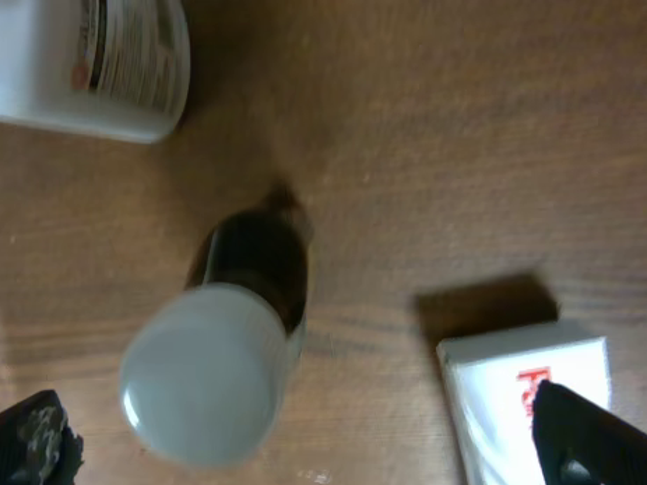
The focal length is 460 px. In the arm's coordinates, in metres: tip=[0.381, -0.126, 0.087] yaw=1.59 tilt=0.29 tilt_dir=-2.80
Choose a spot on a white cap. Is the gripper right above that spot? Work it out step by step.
White cap: pixel (206, 357)
Going straight down, the gripper lands at: (280, 416)
Gap right in the picture ≈ -0.011 m
Gap up in the picture ≈ 0.019 m
Picture right, in the arm's axes = (cos(yaw), sin(yaw)) = (cos(1.59), sin(1.59)) = (-0.019, 1.000)
Picture up, in the arm's axes = (-sin(yaw), cos(yaw)) = (-1.000, -0.019)
Move = gap right × picture right + gap up × picture up = -0.011 × (-0.019, 1.000) + 0.019 × (-1.000, -0.019) = (-0.019, -0.011) m
Goal = tip + move = (0.381, -0.126) + (-0.019, -0.011) = (0.362, -0.137) m
Distance to move = √((-0.019)² + (-0.011)²) = 0.022 m
Lined up (within 0.02 m)? 0.022 ≥ 0.02, so no
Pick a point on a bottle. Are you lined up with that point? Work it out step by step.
Bottle: pixel (63, 64)
Going straight down, the gripper lands at: (280, 416)
Gap right in the picture ≈ -0.048 m
Gap up in the picture ≈ 0.073 m
Picture right, in the arm's axes = (cos(yaw), sin(yaw)) = (cos(1.59), sin(1.59)) = (-0.019, 1.000)
Picture up, in the arm's axes = (-sin(yaw), cos(yaw)) = (-1.000, -0.019)
Move = gap right × picture right + gap up × picture up = -0.048 × (-0.019, 1.000) + 0.073 × (-1.000, -0.019) = (-0.072, -0.049) m
Goal = tip + move = (0.381, -0.126) + (-0.072, -0.049) = (0.309, -0.175) m
Distance to move = √((-0.072)² + (-0.049)²) = 0.087 m
Lined up (within 0.02 m)? 0.087 ≥ 0.02, so no
